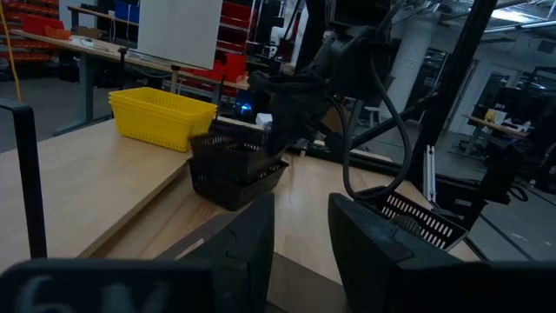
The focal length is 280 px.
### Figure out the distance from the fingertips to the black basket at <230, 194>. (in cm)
31.4

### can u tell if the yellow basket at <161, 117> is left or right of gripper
left

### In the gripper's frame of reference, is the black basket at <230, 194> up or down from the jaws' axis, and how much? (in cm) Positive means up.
-13.3

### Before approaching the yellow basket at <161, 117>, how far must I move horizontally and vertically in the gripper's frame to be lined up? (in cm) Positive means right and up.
(-20.9, -3.9)

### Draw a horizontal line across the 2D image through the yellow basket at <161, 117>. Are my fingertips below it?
yes

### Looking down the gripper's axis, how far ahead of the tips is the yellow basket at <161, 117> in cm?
36.3

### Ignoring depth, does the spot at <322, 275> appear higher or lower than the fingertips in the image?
lower

